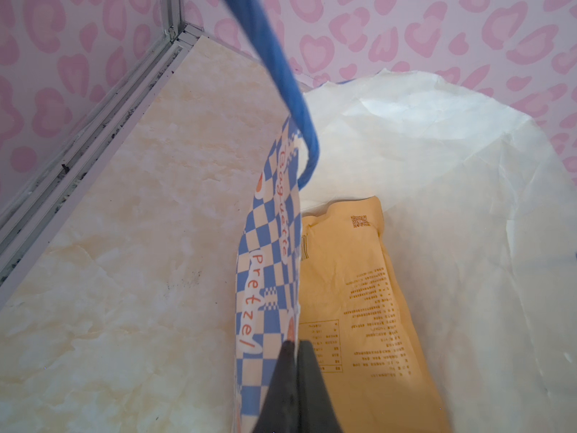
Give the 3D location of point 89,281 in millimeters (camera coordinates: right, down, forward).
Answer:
(-230, 70, 289)

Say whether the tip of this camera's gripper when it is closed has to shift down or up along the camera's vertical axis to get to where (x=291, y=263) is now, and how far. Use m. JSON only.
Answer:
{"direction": "up", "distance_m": 0.033}

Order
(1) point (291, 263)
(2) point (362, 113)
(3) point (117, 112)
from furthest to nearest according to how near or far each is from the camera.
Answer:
(3) point (117, 112) > (2) point (362, 113) > (1) point (291, 263)

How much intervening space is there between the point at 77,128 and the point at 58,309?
269 mm

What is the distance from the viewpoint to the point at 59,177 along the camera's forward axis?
35.0 centimetres

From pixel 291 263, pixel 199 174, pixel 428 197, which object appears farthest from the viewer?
pixel 199 174

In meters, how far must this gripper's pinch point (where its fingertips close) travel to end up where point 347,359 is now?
0.174

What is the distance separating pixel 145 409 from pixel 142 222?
0.200 metres

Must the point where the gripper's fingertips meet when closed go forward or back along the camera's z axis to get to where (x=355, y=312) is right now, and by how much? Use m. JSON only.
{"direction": "forward", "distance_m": 0.152}

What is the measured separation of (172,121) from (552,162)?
0.458 metres

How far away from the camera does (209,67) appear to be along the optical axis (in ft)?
1.543

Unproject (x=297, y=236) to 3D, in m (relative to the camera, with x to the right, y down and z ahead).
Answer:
(0.004, 0.007, 0.096)

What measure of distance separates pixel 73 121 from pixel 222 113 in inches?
8.79

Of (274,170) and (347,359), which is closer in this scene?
(274,170)

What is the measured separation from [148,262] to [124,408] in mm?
143

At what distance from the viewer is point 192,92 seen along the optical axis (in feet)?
1.429

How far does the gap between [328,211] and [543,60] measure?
1.641ft

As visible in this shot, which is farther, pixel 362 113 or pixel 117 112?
pixel 117 112

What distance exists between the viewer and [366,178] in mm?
259

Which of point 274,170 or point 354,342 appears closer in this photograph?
point 274,170

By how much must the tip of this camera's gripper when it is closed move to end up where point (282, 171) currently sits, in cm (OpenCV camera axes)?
(-0.5, -7.0, 1.7)

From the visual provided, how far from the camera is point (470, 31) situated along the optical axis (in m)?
0.415

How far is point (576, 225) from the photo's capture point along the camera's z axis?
157 millimetres

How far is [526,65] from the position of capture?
433 mm

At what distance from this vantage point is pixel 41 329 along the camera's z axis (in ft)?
0.857

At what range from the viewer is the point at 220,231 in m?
0.357

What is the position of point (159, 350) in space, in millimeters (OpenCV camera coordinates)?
(-147, 144, 284)
